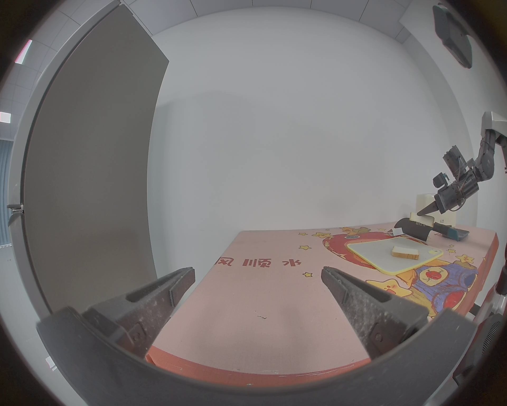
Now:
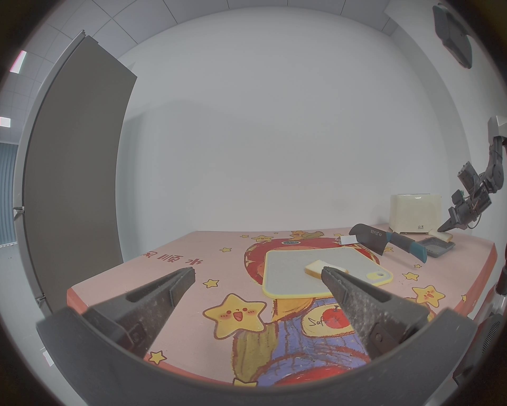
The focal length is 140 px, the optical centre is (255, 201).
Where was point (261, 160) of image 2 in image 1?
[311, 159]
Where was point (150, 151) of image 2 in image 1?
[184, 144]
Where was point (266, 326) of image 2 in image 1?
[410, 290]
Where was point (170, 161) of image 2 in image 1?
[211, 155]
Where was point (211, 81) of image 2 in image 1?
[252, 76]
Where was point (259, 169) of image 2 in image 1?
[310, 168]
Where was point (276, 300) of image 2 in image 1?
[397, 275]
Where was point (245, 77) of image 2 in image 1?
[287, 75]
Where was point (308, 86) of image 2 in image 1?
[345, 92]
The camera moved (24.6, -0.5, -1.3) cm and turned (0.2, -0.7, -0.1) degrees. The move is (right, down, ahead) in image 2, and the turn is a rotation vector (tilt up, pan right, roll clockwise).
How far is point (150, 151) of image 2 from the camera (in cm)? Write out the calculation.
In image 1: (184, 144)
Lens distortion: too large to triangulate
Depth by eye ~ 66.6 cm
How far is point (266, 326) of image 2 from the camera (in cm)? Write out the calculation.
In image 1: (410, 290)
Lens distortion: too large to triangulate
Depth by eye ~ 13.6 cm
